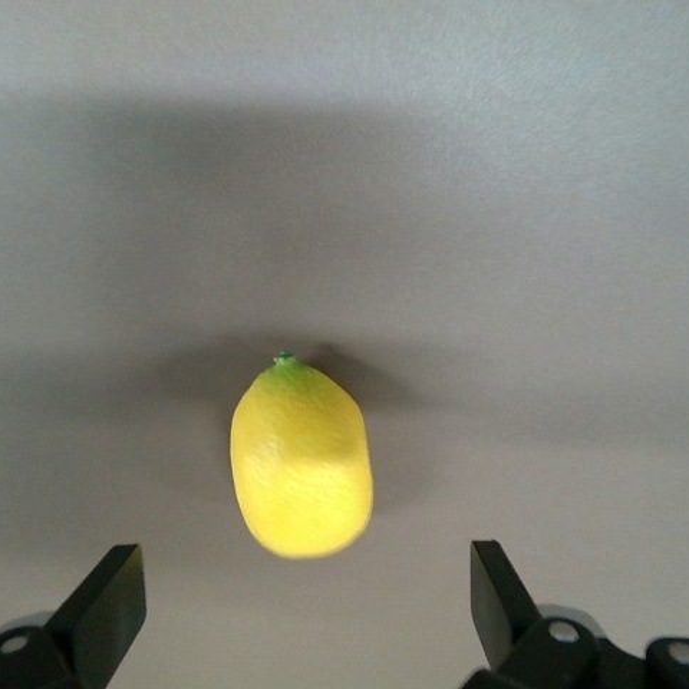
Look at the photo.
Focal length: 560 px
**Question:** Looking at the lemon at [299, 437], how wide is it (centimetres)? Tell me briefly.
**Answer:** roughly 5.5 centimeters

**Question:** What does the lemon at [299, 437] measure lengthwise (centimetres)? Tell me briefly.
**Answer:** Approximately 8.8 centimeters.

